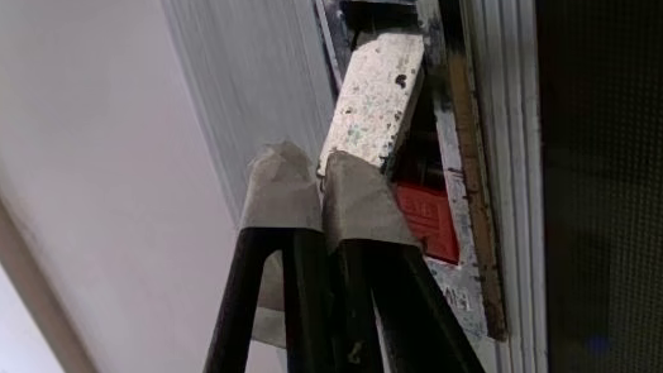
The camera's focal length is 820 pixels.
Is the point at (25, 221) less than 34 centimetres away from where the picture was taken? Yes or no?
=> no
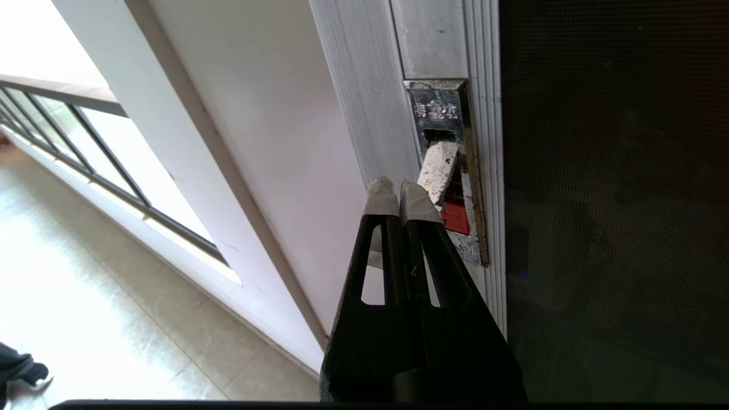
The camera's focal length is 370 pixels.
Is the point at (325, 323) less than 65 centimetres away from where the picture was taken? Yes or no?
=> no
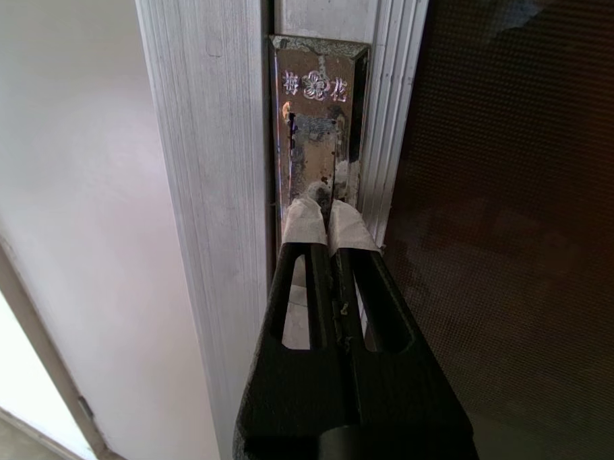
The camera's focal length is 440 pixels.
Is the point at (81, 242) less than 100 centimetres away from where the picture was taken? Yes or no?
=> yes
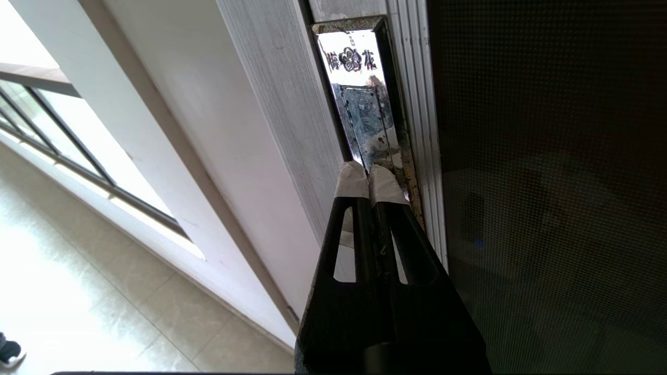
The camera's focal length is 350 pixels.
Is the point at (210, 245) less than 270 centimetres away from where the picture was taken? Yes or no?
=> yes
